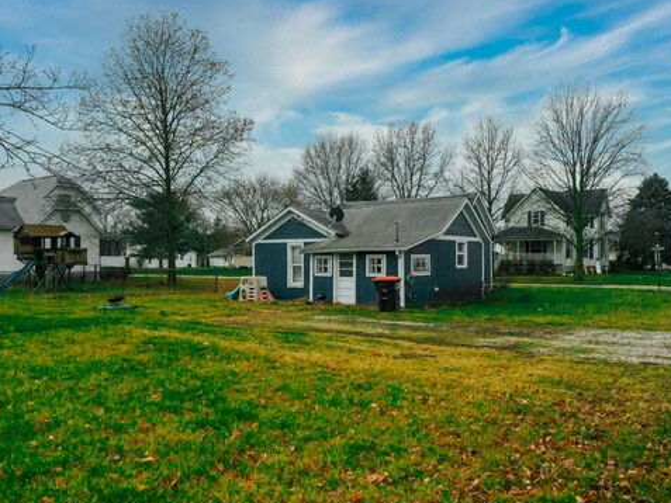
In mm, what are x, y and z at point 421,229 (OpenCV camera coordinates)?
(3711, -943, 24091)

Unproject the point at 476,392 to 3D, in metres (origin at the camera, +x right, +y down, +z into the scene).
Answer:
(1.94, 1.96, 7.70)

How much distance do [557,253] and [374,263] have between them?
31.8 m

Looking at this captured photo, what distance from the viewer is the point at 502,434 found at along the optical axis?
238 inches

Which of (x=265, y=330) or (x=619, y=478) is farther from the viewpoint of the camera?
(x=265, y=330)

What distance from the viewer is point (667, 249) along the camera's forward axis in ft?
192

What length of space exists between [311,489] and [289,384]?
303 centimetres

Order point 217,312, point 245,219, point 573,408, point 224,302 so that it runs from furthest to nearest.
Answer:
1. point 245,219
2. point 224,302
3. point 217,312
4. point 573,408

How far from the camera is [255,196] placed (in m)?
65.2

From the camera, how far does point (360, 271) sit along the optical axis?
2355 centimetres

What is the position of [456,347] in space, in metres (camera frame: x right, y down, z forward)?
(2.67, 2.14, 12.31)

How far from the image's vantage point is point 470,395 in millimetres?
7523

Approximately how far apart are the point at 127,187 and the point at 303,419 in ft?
90.8

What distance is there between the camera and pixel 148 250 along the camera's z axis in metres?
42.3

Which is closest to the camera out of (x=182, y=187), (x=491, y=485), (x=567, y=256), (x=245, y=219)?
(x=491, y=485)

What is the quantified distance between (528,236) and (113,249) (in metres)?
40.9

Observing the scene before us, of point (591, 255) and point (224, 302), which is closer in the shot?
point (224, 302)

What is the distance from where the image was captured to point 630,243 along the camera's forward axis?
52141 mm

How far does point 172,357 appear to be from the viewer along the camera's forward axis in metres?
8.54

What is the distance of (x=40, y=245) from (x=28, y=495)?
29855 mm

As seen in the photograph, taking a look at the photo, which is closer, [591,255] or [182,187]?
[182,187]

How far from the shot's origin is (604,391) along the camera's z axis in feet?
27.2

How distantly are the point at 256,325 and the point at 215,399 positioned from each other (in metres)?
9.53
